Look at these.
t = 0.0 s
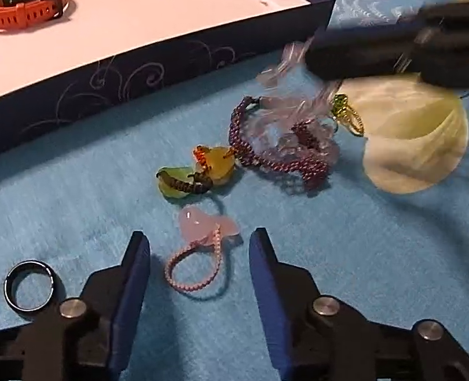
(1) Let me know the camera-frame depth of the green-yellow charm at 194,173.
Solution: 14.9 cm
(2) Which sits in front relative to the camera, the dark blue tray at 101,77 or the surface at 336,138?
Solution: the dark blue tray at 101,77
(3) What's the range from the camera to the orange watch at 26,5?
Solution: 19.5 cm
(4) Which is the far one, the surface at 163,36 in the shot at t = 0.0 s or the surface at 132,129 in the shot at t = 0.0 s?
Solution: the surface at 163,36 in the shot at t = 0.0 s
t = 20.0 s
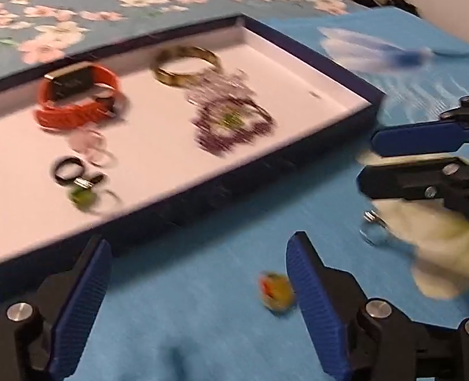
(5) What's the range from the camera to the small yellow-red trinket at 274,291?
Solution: 16.1 cm
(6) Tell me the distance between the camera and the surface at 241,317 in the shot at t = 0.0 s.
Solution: 12.3 cm
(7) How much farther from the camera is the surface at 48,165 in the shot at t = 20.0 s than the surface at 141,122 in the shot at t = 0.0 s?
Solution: 4.5 cm
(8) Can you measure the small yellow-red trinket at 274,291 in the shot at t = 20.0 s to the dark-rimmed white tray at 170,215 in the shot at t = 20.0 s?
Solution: 6.4 cm
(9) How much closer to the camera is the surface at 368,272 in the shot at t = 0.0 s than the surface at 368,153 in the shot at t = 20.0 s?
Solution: 10.4 cm
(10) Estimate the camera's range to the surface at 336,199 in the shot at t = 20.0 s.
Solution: 21.5 cm
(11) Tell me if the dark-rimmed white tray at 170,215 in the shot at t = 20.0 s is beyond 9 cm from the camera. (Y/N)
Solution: Y
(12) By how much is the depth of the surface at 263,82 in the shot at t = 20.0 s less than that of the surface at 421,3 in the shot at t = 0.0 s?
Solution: 5.2 cm
